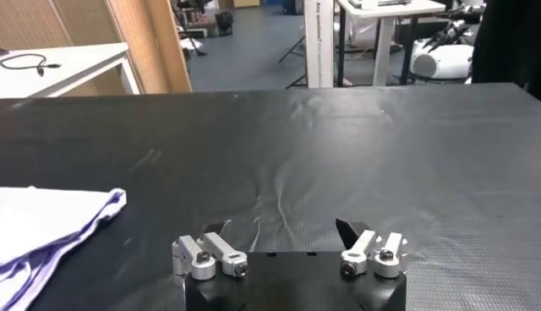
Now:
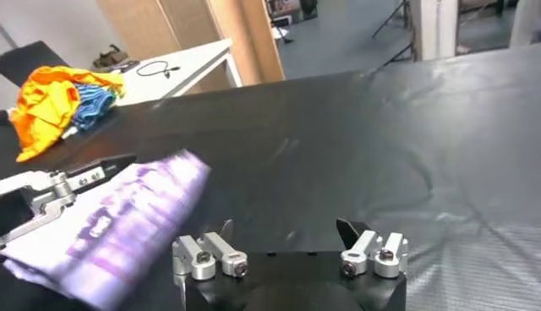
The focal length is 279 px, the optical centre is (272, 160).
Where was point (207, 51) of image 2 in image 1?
[99, 52]
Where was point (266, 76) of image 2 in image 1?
[173, 86]
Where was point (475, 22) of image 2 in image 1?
[359, 61]
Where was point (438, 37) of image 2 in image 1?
[320, 70]
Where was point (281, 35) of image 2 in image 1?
[194, 46]
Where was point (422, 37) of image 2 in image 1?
[308, 68]
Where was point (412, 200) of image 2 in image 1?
[242, 205]
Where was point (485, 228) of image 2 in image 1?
[287, 225]
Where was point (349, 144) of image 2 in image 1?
[207, 156]
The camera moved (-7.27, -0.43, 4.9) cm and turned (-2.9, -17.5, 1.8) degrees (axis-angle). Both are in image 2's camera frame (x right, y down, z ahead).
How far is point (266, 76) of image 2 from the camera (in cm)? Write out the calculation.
In image 1: (173, 86)
Lens distortion: small
Without the rotation = (173, 86) rotated by (2.9, 17.5, -1.8) degrees = (259, 77)
Parallax in x = 259 - 266 = -7 px, too small to triangulate
Estimated depth ~ 248.7 cm
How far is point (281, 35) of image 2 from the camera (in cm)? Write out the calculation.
In image 1: (194, 46)
Lens distortion: small
Without the rotation = (194, 46) rotated by (2.9, 17.5, -1.8) degrees = (277, 35)
Parallax in x = 277 - 281 = -4 px, too small to triangulate
Estimated depth ~ 401.5 cm
